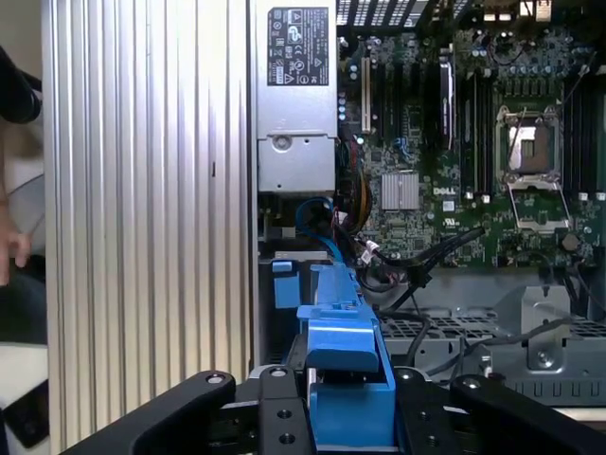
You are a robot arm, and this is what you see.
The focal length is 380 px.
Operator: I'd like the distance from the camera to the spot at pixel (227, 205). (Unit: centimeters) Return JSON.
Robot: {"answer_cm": 47.6}
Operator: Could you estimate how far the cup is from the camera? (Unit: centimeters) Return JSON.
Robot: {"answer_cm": null}
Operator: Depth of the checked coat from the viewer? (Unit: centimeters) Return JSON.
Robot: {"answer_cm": null}
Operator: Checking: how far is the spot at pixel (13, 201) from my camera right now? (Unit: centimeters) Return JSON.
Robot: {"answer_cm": 59.9}
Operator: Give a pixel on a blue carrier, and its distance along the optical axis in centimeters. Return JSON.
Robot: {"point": [343, 352], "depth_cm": 10.8}
